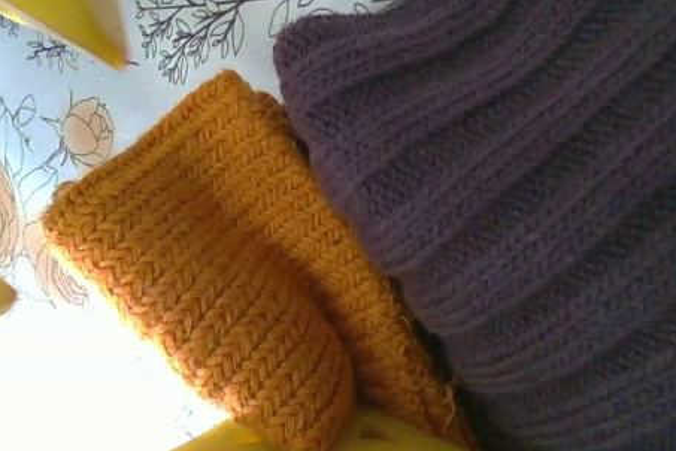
To widen the gap between the purple sock near (566, 154) and the orange cuff near (206, 290) by nudging only the orange cuff near (206, 290), which side of the orange cuff near (206, 290) do you touch, right or left, in the camera's view?
Answer:
right
To set a sponge in the opposite half of the image from the purple sock near (566, 154), should the robot put it in the right or left half?
Answer:
left
If this photo were placed immediately to the right of another photo, would the orange cuff near (206, 290) be closer to the join than to this photo's outer edge?
Answer:
yes
